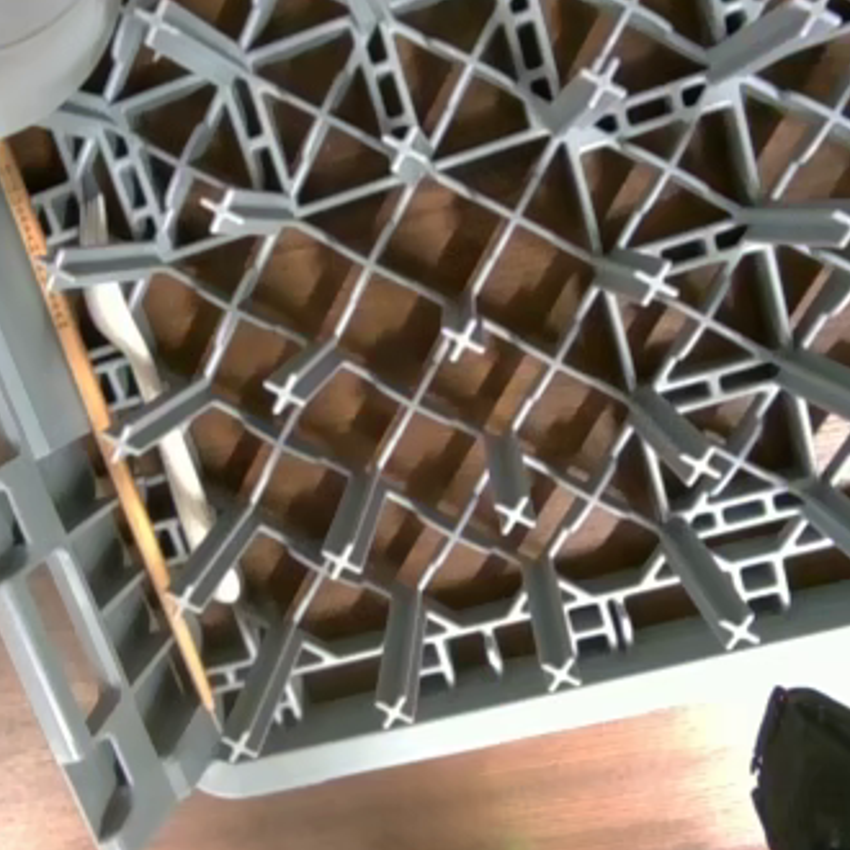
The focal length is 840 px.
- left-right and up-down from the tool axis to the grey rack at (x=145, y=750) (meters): left: 0.08, then down: 0.17
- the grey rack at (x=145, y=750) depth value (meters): 0.31
